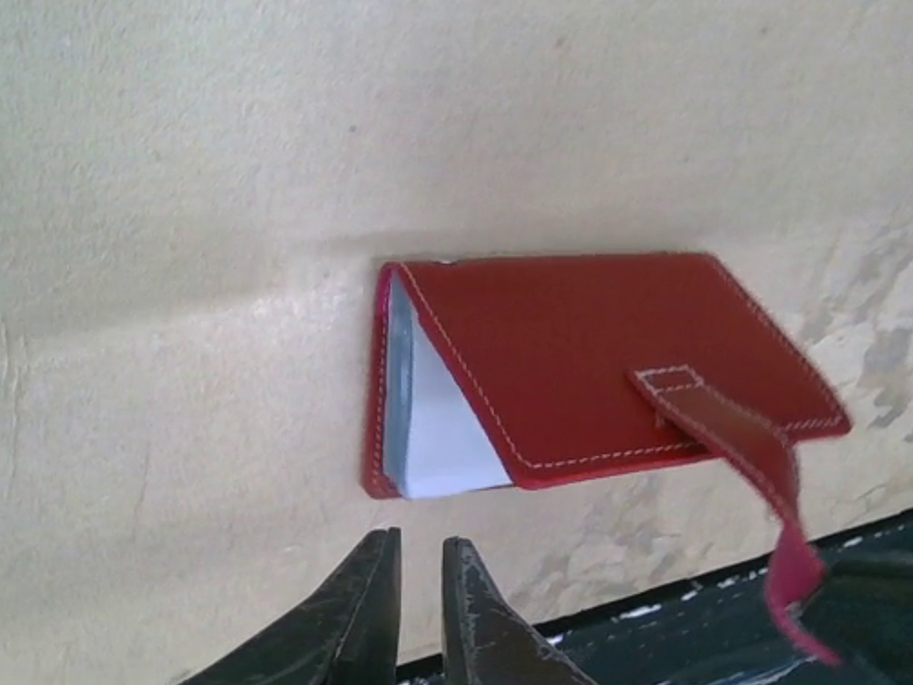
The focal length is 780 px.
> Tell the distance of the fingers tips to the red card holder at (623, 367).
0.074 m
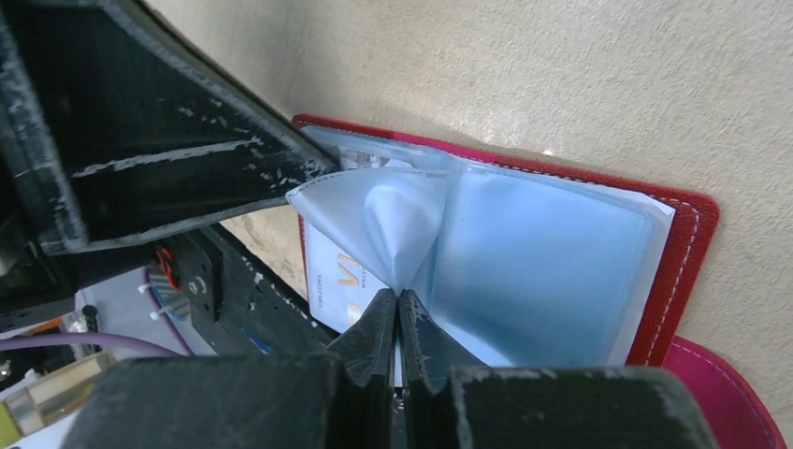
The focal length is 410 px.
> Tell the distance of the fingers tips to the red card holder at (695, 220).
0.093 m
